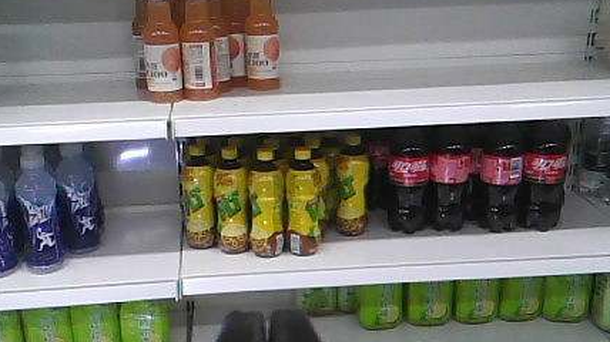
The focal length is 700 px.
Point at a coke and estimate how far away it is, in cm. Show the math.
Pixel: (408, 161)
Endpoints: (389, 180), (428, 180)
Size in the image = 428 - 389 = 39 px
True size: about 7.5 cm
Distance from the camera = focal length * true size / size in the image = 700 * 7.5 / 39 = 134.6 cm
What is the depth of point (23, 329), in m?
1.457
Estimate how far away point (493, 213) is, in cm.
138.9
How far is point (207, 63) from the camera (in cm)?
124.8
